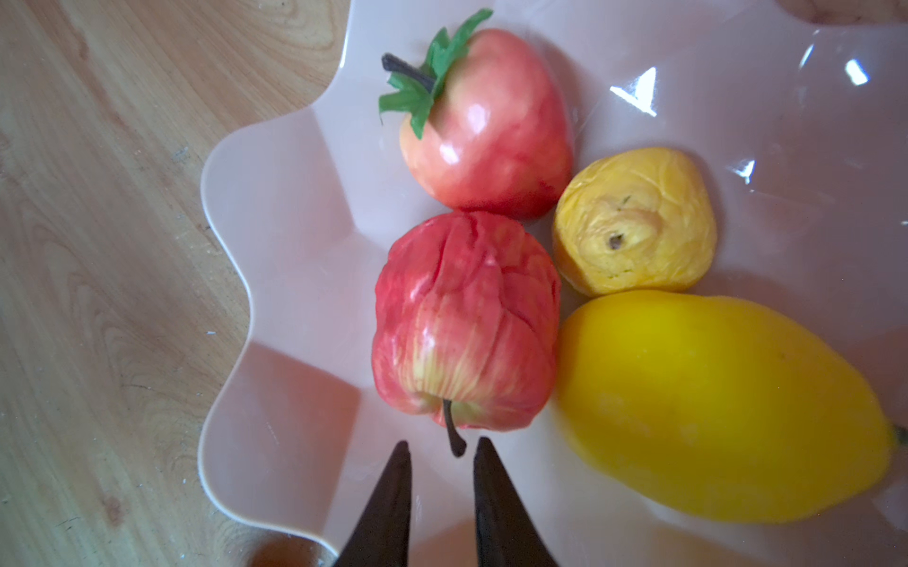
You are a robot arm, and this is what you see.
(1) If the wrinkled red apple tows the small wrinkled yellow fruit located at (634, 221) behind it, which way is the pair heading in the image, right or left?
Solution: Left.
(2) Would shifting the gripper to the right, as the camera sees it, shrink its sideways misalignment with the lemon?
Solution: Yes.
(3) If a cursor moved straight across the picture from right to left, would it pass the lemon before the red strawberry located at (485, 128)?
Solution: Yes.
(4) Putting the small wrinkled yellow fruit located at (634, 221) into the spot the wrinkled red apple currently occupies means moving it which way in the image, left or right?
Solution: Left.
